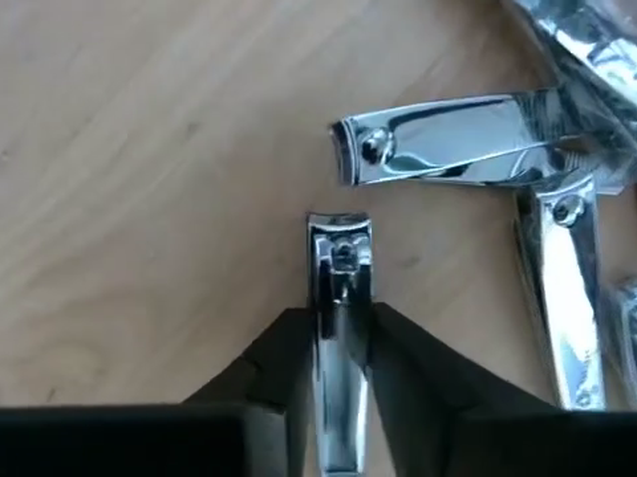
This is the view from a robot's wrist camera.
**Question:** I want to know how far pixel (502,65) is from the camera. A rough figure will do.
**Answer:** Approx. 10 centimetres.

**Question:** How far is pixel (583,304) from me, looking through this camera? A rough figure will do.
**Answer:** Approx. 10 centimetres.

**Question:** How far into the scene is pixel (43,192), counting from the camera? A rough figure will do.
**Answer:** Approx. 9 centimetres.

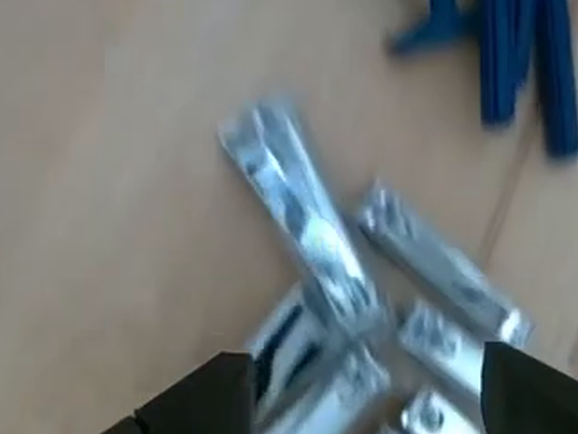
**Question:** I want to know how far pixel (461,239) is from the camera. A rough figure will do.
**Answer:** Approx. 20 centimetres.

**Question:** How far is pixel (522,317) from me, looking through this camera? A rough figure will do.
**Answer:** Approx. 20 centimetres.

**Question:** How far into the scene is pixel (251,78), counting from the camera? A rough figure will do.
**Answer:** Approx. 20 centimetres.

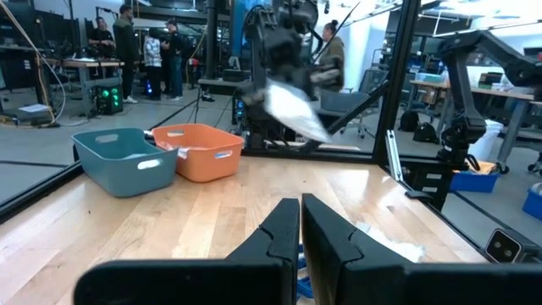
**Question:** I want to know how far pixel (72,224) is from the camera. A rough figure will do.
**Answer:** Approx. 40 centimetres.

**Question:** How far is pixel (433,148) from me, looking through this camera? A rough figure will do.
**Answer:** Approx. 336 centimetres.

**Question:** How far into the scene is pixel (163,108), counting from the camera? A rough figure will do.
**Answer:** Approx. 424 centimetres.

